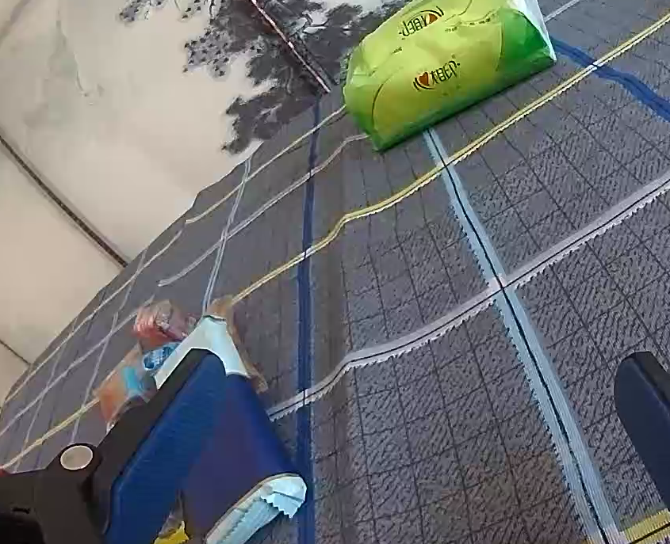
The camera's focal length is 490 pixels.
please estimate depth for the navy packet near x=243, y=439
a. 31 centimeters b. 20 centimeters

b.

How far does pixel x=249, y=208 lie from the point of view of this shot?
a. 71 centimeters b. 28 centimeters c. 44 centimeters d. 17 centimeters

c.

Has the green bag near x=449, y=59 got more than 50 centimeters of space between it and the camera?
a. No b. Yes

a.

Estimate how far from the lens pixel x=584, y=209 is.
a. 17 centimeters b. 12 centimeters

a.

